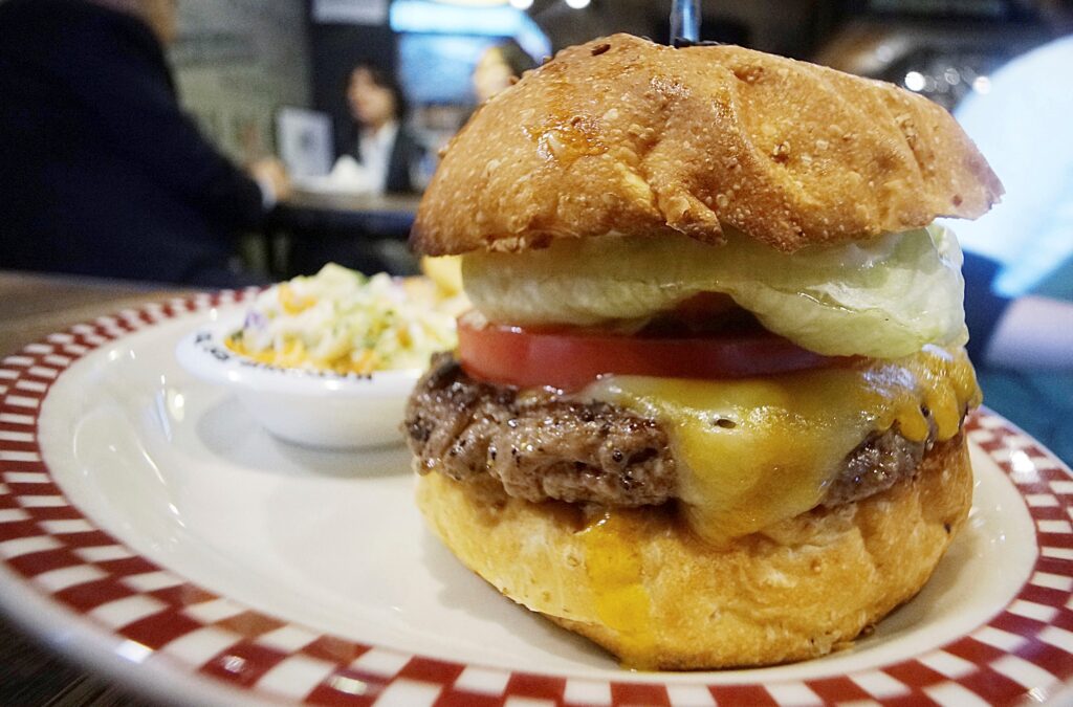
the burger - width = 0.121 m
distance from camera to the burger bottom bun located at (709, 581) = 0.207 m
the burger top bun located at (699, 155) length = 0.100 m
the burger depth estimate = 0.209 m
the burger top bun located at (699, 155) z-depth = 0.192 m
